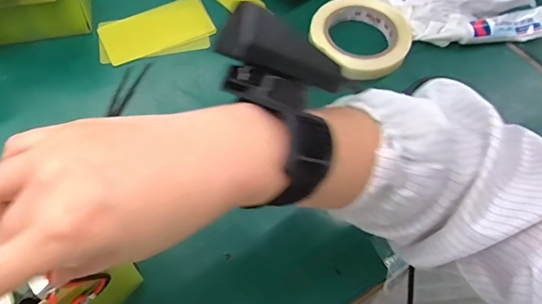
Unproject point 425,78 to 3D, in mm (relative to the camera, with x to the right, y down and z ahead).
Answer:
(171, -85, 530)

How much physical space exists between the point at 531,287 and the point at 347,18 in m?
0.386

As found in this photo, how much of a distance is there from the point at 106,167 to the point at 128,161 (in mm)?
10

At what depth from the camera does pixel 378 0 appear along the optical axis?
0.565m

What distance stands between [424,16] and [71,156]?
0.486 m

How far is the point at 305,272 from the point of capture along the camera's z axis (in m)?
0.458

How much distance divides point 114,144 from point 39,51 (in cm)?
40.8

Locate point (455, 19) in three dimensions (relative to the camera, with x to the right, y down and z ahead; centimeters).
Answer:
(21.6, -16.0, 56.3)

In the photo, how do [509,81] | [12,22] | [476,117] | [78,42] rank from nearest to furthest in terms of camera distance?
[476,117] < [12,22] < [78,42] < [509,81]

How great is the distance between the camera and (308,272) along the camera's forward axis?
1.500 feet

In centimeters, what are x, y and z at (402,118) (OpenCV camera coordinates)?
(7.4, -2.0, 27.1)

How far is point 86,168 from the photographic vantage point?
0.176 meters

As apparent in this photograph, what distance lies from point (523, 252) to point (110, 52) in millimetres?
449

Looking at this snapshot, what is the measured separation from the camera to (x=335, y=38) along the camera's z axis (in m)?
0.569

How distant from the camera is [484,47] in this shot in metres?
0.573

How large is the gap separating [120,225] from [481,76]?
0.520m

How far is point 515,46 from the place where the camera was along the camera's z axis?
0.583 metres

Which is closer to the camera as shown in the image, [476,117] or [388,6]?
[476,117]

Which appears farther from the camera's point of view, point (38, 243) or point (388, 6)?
point (388, 6)

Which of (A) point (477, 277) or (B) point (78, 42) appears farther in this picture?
(B) point (78, 42)

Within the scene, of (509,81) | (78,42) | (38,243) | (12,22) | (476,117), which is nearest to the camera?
(38,243)

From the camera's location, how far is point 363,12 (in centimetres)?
56.1

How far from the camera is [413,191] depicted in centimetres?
26.8
